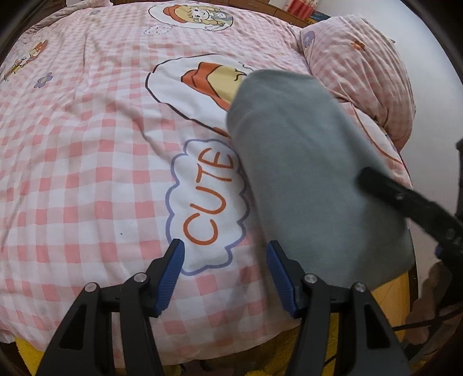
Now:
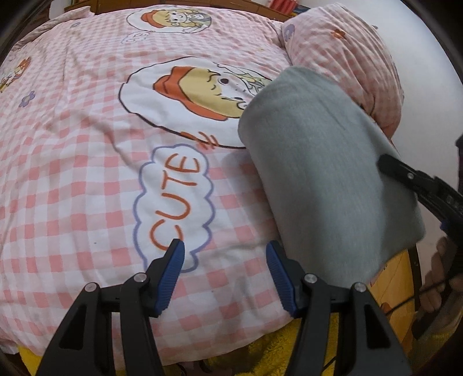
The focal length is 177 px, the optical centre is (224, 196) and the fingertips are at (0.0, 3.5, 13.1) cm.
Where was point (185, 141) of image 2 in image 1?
[218, 137]
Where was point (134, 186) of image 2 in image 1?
[166, 177]
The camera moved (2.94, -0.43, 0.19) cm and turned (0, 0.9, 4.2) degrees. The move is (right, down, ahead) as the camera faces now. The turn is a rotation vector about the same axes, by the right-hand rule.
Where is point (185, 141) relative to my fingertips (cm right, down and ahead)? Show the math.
Match in image 1: (218, 137)
Lens distortion: small
Without the rotation = (218, 137) rotated by (0, -0.9, -4.2) degrees = (211, 138)
Shift in x = 211 - 185 = 26 px
Pixels from centre = 211 - 224 = -13 px
Depth = (focal length * move right - pixels from centre * move ahead) / shift = (177 * 2.94 - (-13) * 0.19) / 26 = (520.38 - (-2.47)) / 26 = 522.85 / 26 = 20.1 cm
Right of the camera ≈ -4.6 cm
Down from the camera ≈ -6.6 cm
From the fingertips = (right, down, depth) - fingertips = (-4.6, -6.6, 20.1) - (0.0, 3.5, 13.1) = (-4.6, -10.1, 7.0) cm
Is that point where the fingertips would close? no
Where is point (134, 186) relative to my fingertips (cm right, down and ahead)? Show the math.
Match in image 1: (166, 177)
Lens distortion: too large to triangulate
Depth ≈ 15.6 cm
Right of the camera ≈ -8.7 cm
Down from the camera ≈ -1.0 cm
From the fingertips = (right, down, depth) - fingertips = (-8.7, -1.0, 15.6) - (0.0, 3.5, 13.1) = (-8.7, -4.5, 2.5) cm
Is that point where the fingertips would close? no
